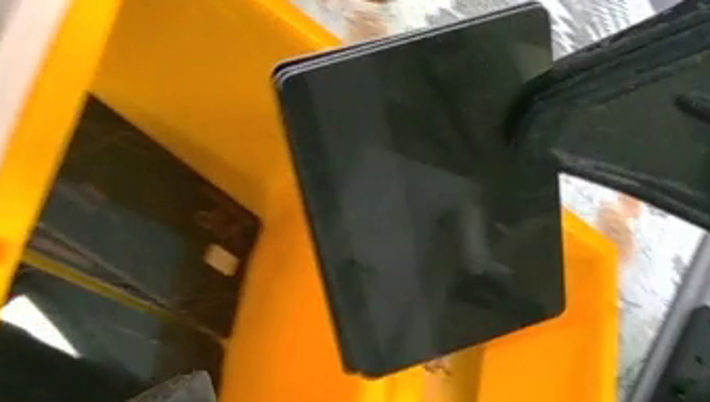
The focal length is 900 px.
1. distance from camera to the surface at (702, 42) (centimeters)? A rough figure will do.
Around 18 cm
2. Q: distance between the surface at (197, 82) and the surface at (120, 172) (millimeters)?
Around 41 mm
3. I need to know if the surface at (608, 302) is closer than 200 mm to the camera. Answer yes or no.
No
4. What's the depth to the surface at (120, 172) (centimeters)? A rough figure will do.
Around 32 cm
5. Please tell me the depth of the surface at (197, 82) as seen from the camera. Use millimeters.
Around 322 mm
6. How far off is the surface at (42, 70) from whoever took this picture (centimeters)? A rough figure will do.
Around 23 cm
